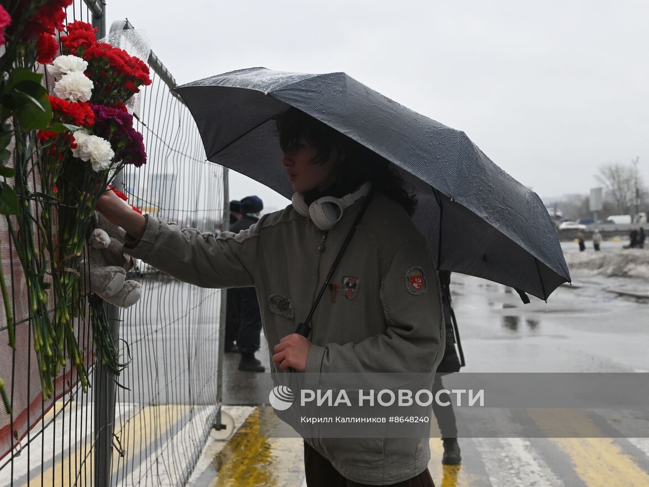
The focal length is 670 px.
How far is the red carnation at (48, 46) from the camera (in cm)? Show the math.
Opposite edges: (46, 32), (46, 63)
Actual size ≈ 7.4 cm
Size in pixels = 63 - 32 = 31 px
Distance = focal length * actual size / size in pixels = 670 * 7.4 / 31 = 159.9 cm
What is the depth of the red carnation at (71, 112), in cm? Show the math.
Opposite edges: (51, 108), (94, 116)
Actual size ≈ 11.0 cm
Size in pixels = sqrt((94 - 51)^2 + (116 - 108)^2) = 44 px
Distance = focal length * actual size / size in pixels = 670 * 11.0 / 44 = 167.5 cm
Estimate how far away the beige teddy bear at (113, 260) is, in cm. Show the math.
Opposite edges: (96, 213), (120, 307)
Actual size ≈ 31.1 cm
Size in pixels = sqrt((120 - 96)^2 + (307 - 213)^2) = 97 px
Distance = focal length * actual size / size in pixels = 670 * 31.1 / 97 = 214.8 cm
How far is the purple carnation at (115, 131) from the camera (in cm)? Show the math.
Opposite edges: (92, 104), (140, 166)
Actual size ≈ 22.4 cm
Size in pixels = sqrt((140 - 92)^2 + (166 - 104)^2) = 78 px
Distance = focal length * actual size / size in pixels = 670 * 22.4 / 78 = 192.4 cm
